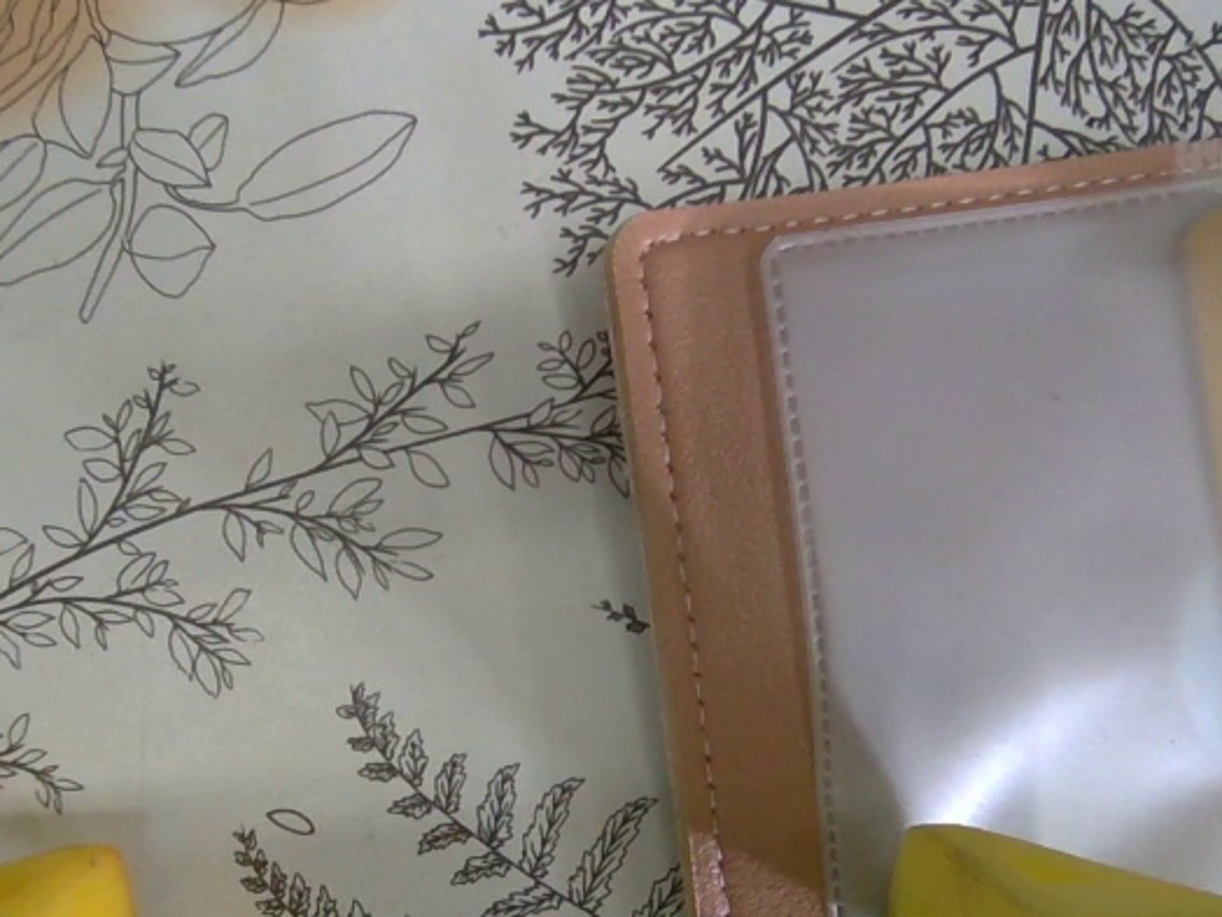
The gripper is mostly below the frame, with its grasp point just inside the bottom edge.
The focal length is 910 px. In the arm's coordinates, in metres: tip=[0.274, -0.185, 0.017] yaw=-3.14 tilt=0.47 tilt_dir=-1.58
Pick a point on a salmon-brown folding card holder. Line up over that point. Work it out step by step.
Salmon-brown folding card holder: pixel (929, 409)
Going straight down, the gripper lands at: (510, 869)
Gap right in the image ≈ 0.045 m
Gap up in the image ≈ 0.049 m
Image right, in the arm's axes = (cos(yaw), sin(yaw)) = (cos(-3.14), sin(-3.14)) = (-1.000, -0.002)
Image up, in the arm's axes = (-sin(yaw), cos(yaw)) = (0.002, -1.000)
Move = gap right · image right + gap up · image up = 0.045 · (-1.000, -0.002) + 0.049 · (0.002, -1.000) = (-0.045, -0.049) m
New position = tip + move = (0.274, -0.185) + (-0.045, -0.049) = (0.229, -0.234) m
Length of the move = √((-0.045)² + (-0.049)²) = 0.067 m
Lined up already (within 0.02 m)? 0.067 ≥ 0.02, so no
